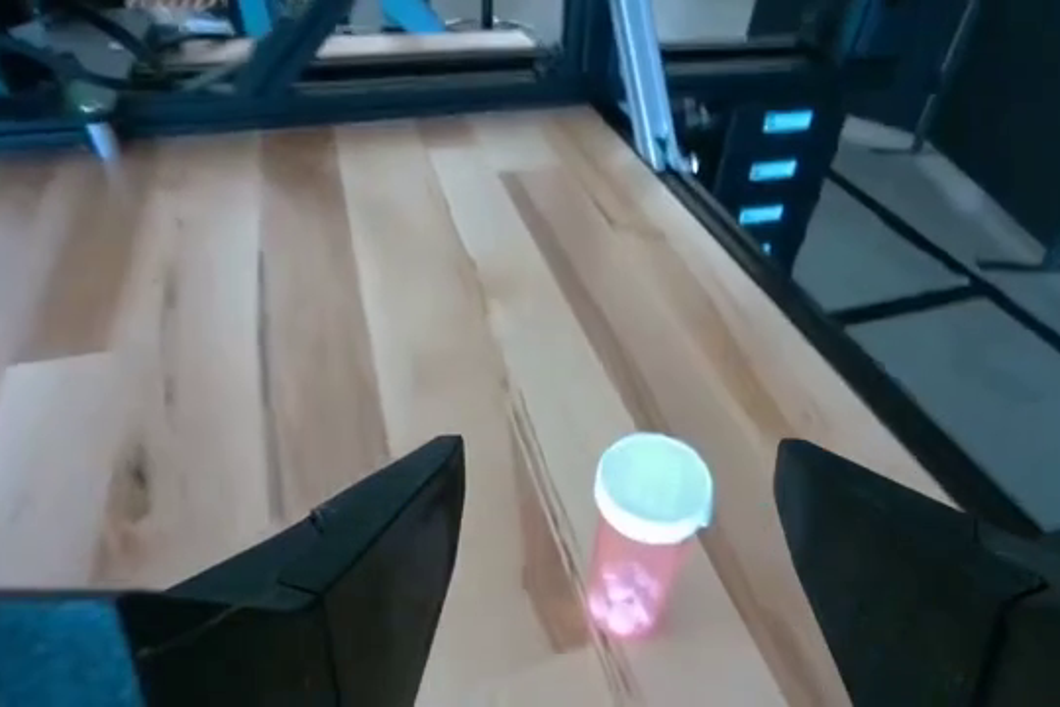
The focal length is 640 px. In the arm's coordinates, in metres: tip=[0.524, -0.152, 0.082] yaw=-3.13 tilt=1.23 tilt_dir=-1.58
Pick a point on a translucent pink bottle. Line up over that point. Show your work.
Translucent pink bottle: at (640, 535)
Spot straight below the gripper: (598, 689)
Offset right in the image ~ 0.006 m
Offset up in the image ~ 0.011 m
Image right, in the arm's axes = (cos(yaw), sin(yaw)) = (cos(-3.13), sin(-3.13)) = (-1.000, -0.012)
Image up, in the arm's axes = (-sin(yaw), cos(yaw)) = (0.012, -1.000)
Move = offset right * image right + offset up * image up = 0.006 * (-1.000, -0.012) + 0.011 * (0.012, -1.000) = (-0.006, -0.011) m
Target = tip + move = (0.524, -0.152) + (-0.006, -0.011) = (0.518, -0.163) m
Length of the move = sqrt((-0.006)**2 + (-0.011)**2) = 0.013 m
Already lined up (within 0.02 m)? 0.013 < 0.02, so yes
